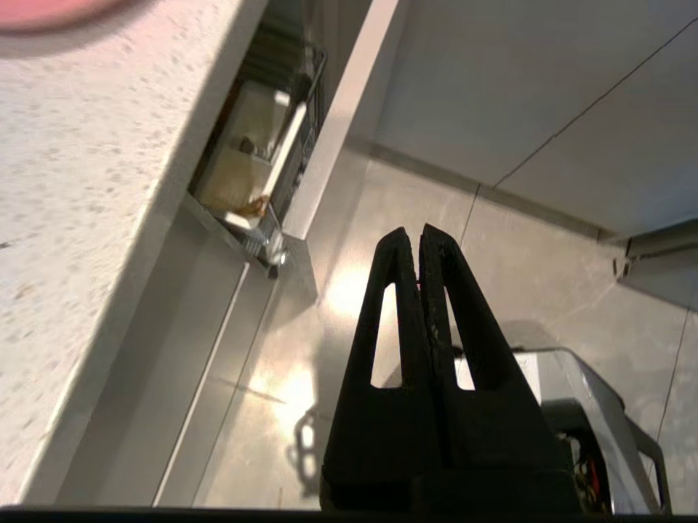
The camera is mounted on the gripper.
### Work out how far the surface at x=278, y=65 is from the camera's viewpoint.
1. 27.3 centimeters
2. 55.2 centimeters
2

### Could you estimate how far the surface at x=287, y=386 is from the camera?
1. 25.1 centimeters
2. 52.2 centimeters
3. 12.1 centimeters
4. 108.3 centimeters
4

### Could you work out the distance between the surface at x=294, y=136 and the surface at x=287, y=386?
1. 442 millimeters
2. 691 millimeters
2

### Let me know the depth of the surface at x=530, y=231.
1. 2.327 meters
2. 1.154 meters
2

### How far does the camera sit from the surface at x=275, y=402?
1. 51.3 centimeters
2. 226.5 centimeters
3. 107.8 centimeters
3

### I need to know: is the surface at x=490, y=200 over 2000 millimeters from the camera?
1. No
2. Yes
1

